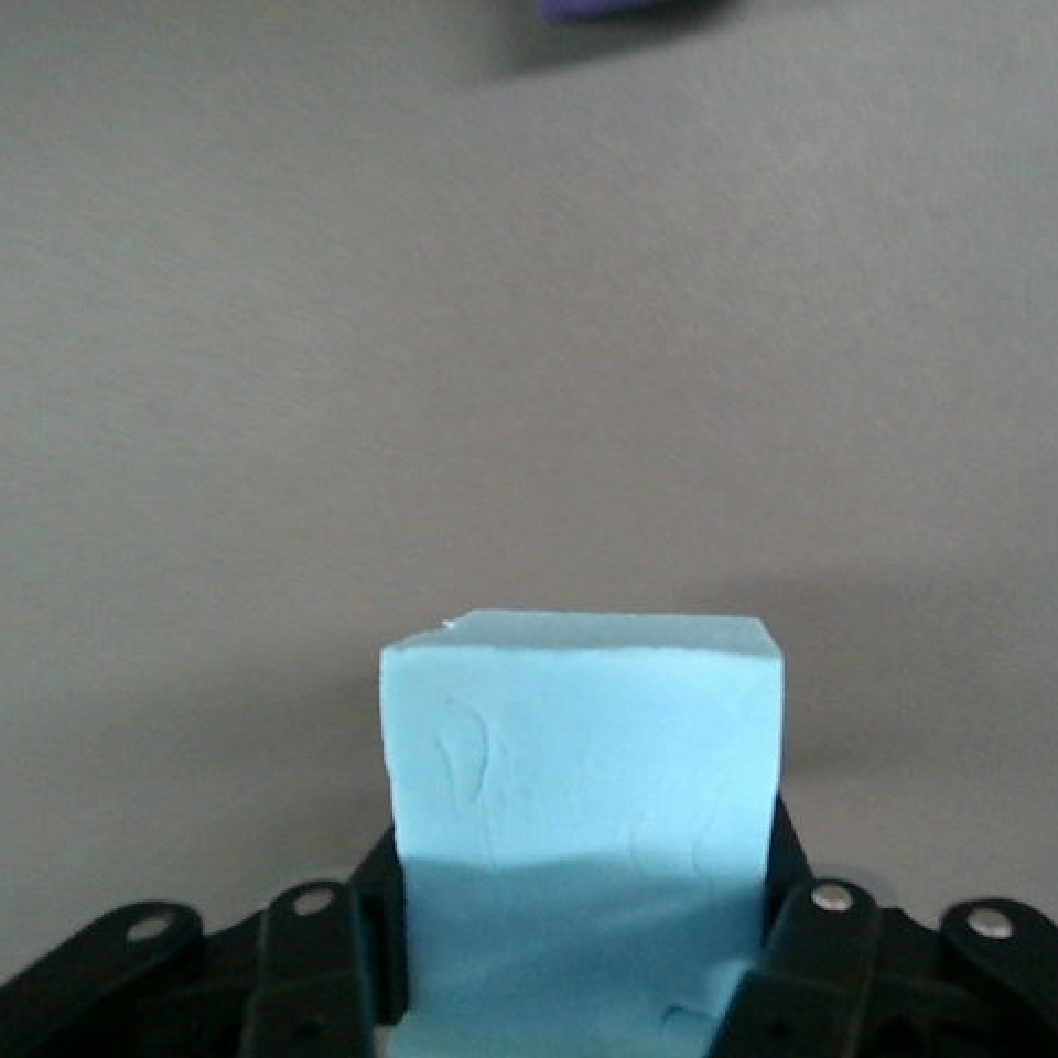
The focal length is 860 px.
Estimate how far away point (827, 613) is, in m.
0.253
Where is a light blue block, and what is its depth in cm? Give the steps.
Position in the image: (583, 759)
Edge pixels: (397, 834), (768, 834)
Span in the image = 768 - 397 = 371 px
Real span ~ 5.2 cm
Distance = focal length * real span / span in the image = 860 * 5.2 / 371 = 12.1 cm
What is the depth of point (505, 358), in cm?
24.2
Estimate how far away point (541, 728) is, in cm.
11.7
